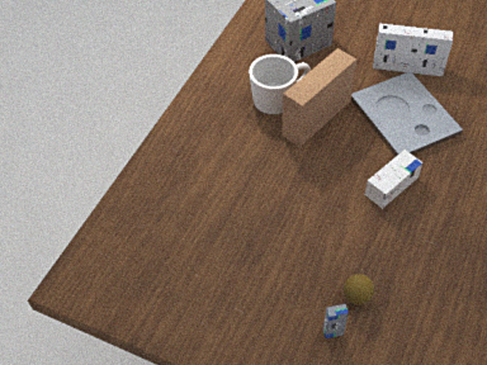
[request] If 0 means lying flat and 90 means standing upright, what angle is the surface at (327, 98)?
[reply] 90 degrees
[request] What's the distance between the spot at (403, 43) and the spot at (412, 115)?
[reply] 4.8 inches
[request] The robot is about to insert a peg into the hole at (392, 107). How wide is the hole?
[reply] 2.1 inches
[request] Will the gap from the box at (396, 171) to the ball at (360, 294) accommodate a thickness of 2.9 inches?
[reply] yes
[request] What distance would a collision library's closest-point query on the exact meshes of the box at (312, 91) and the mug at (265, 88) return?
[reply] 0.9 inches
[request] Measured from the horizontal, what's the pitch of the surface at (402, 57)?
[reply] 90 degrees
